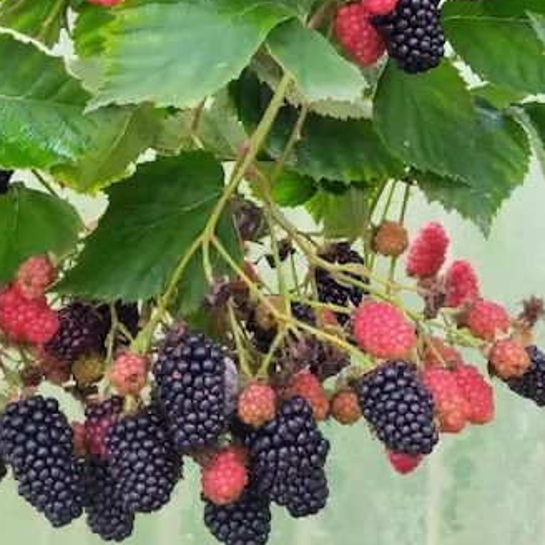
The blackberry located at (x=42, y=457) and the spot at pixel (x=20, y=83) are 3.8 inches apart.
The spot at pixel (x=20, y=83) sits 12.9 inches from the camera.
The distance from the spot at pixel (x=15, y=201) to the spot at pixel (x=65, y=110) is 2.3 inches.
By my estimate, the blackberry located at (x=42, y=457) is 13.1 inches from the camera.
The depth of the spot at pixel (x=65, y=110) is 12.9 inches.
The range from the camera to the spot at pixel (x=17, y=233) is 14.6 inches.
By my estimate, the spot at pixel (x=15, y=201) is 14.7 inches from the camera.
